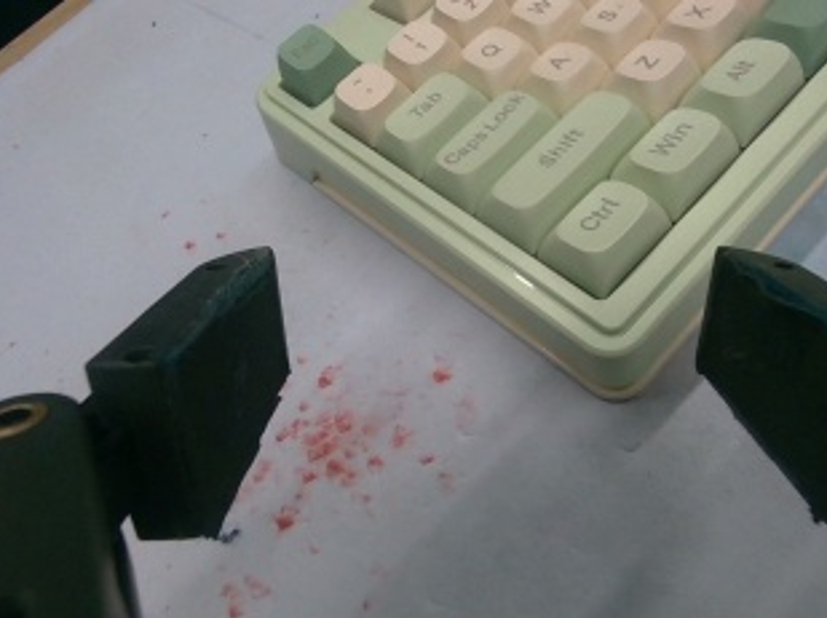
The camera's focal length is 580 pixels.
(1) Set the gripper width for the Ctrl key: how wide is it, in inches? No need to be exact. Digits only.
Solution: 1
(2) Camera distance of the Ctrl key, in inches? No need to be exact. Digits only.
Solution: 5
